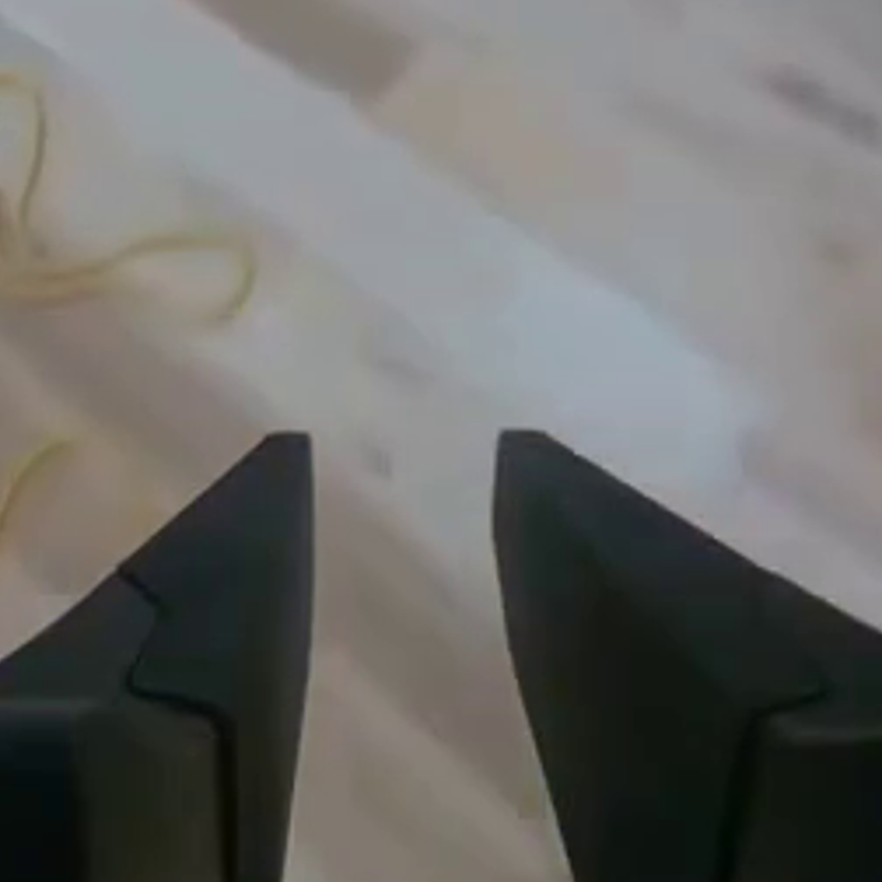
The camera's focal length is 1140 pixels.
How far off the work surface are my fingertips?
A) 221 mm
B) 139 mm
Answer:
A)
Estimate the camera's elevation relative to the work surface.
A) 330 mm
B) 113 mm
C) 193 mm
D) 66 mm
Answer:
A)
